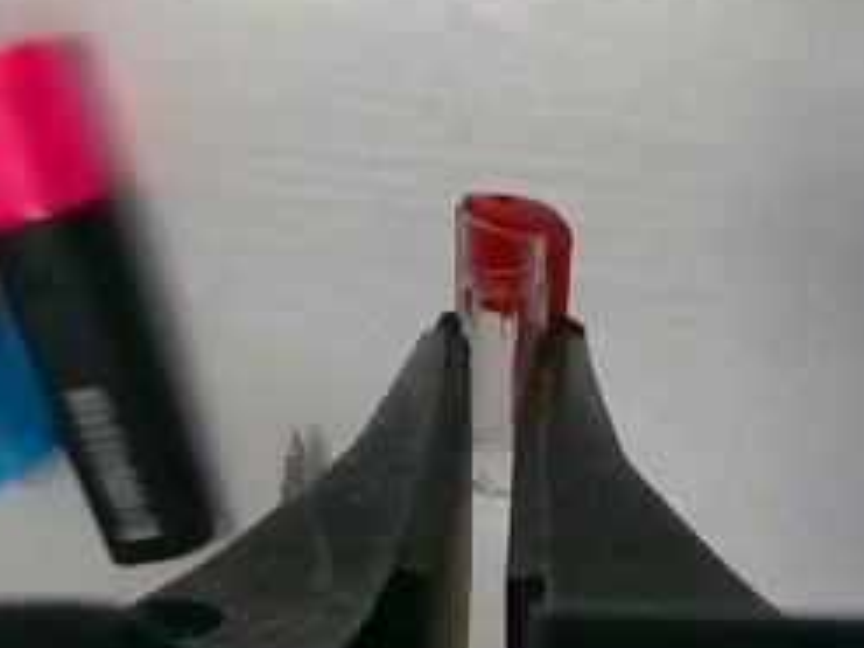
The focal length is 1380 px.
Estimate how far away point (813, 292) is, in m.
0.236
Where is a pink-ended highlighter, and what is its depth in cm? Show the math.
Position in the image: (19, 113)
Endpoints: (0, 50), (169, 555)
Apparent size = √((169 - 0)² + (555 - 50)²) = 533 px
Real size ≈ 10.3 cm
Distance = focal length × real size / apparent size = 1380 × 10.3 / 533 = 26.7 cm
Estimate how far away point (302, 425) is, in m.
0.268
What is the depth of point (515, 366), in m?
0.131
